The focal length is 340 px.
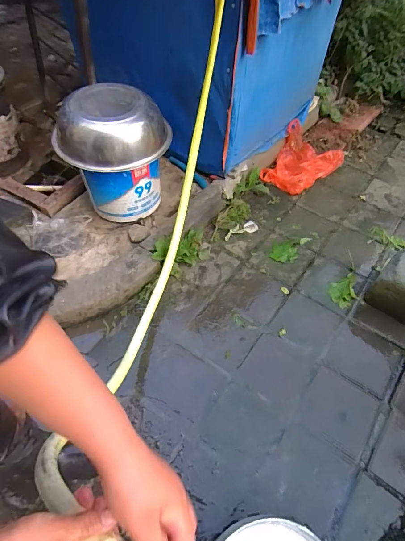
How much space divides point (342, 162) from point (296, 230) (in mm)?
459

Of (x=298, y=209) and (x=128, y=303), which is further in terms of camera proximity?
(x=298, y=209)

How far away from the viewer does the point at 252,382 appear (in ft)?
3.065

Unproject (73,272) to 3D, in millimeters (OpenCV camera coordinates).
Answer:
(-407, 8, 1082)

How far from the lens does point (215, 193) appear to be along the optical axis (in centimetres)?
123.7

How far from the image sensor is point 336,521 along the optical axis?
2.445 feet

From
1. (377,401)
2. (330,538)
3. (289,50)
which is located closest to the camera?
(330,538)

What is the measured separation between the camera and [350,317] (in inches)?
41.20

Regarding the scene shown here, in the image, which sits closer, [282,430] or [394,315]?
[282,430]

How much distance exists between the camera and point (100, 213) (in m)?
1.167

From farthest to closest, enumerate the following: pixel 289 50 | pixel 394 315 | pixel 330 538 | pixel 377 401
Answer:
pixel 289 50 → pixel 394 315 → pixel 377 401 → pixel 330 538

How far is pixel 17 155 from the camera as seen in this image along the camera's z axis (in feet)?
4.147

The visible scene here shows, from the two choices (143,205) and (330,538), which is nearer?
(330,538)

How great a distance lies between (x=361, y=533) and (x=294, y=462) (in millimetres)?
187

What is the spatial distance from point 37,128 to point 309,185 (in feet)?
3.891

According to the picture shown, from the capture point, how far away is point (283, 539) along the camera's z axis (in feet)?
2.200

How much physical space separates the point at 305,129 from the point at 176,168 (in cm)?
68.7

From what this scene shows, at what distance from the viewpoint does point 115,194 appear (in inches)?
41.91

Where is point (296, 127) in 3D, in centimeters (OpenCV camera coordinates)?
(41.4, -62.9, 148.4)

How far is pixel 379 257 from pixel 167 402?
0.872 metres

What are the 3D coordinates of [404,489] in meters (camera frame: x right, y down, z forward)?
(0.475, 0.513, 0.781)

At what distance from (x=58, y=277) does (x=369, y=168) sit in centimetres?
135.2

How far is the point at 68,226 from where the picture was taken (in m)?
1.176
